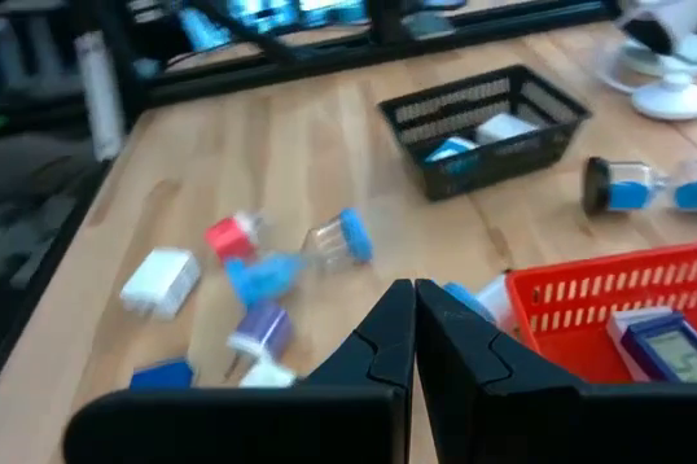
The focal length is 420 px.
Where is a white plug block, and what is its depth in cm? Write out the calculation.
Pixel: (158, 285)
Opposite edges: (139, 268), (185, 297)
Apparent size = sqrt((185 - 139)^2 + (297 - 268)^2) = 54 px
Physical size: about 4.1 cm
Distance from the camera = focal length * physical size / apparent size = 420 * 4.1 / 54 = 31.9 cm
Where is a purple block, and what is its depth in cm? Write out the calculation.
Pixel: (262, 335)
Opposite edges: (250, 355), (278, 306)
Apparent size = sqrt((278 - 250)^2 + (355 - 306)^2) = 56 px
Physical size: about 3.6 cm
Distance from the camera = focal length * physical size / apparent size = 420 * 3.6 / 56 = 27.0 cm
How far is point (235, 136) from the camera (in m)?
0.500
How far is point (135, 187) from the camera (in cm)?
45.2
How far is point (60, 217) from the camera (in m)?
0.433
